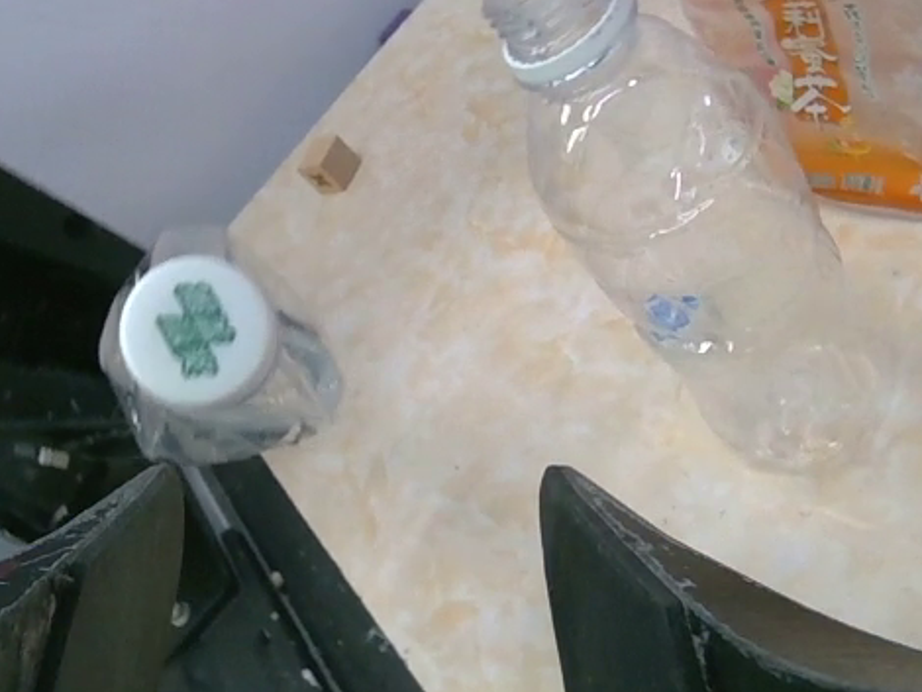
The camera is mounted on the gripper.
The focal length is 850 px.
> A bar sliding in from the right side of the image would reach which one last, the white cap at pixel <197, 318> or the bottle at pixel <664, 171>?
the white cap
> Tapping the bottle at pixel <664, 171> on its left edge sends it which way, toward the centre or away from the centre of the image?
away from the centre
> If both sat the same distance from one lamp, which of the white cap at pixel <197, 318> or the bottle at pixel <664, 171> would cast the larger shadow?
the bottle
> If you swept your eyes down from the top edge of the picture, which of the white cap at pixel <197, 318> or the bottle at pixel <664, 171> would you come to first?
the bottle
